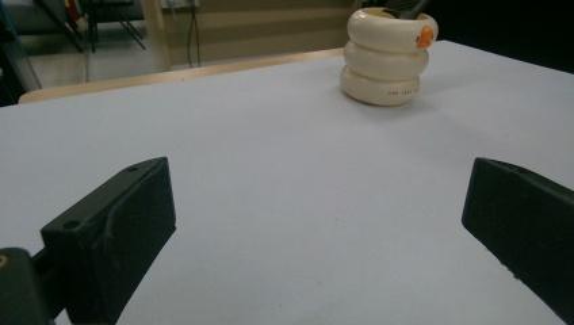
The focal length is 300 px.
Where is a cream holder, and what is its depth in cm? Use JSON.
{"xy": [385, 49], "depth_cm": 32.6}
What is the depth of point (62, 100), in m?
0.340
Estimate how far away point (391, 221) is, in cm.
21.2
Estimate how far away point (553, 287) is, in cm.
6.6
